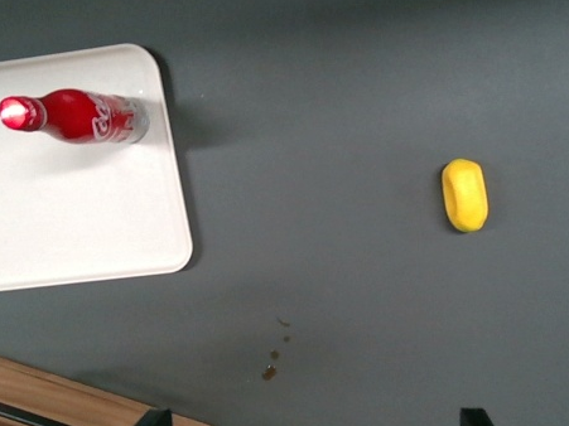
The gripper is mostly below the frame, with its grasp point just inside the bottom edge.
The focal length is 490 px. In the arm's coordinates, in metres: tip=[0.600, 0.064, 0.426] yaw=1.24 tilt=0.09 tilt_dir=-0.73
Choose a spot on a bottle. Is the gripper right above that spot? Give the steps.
Bottle: pixel (78, 117)
Where the gripper would land: (348, 218)
Error right in the picture: about -0.239 m
Error up in the picture: about 0.115 m
Picture right, in the arm's axes = (cos(yaw), sin(yaw)) = (cos(1.24), sin(1.24)) = (0.325, 0.946)
Picture up, in the arm's axes = (-sin(yaw), cos(yaw)) = (-0.946, 0.325)
Move = error right * picture right + error up * picture up = -0.239 * (0.325, 0.946) + 0.115 * (-0.946, 0.325) = (-0.186, -0.189) m
New position = tip + move = (0.600, 0.064) + (-0.186, -0.189) = (0.414, -0.125) m
Length of the move = sqrt((-0.186)^2 + (-0.189)^2) = 0.265 m
Lined up (within 0.02 m)? 0.265 >= 0.02, so no
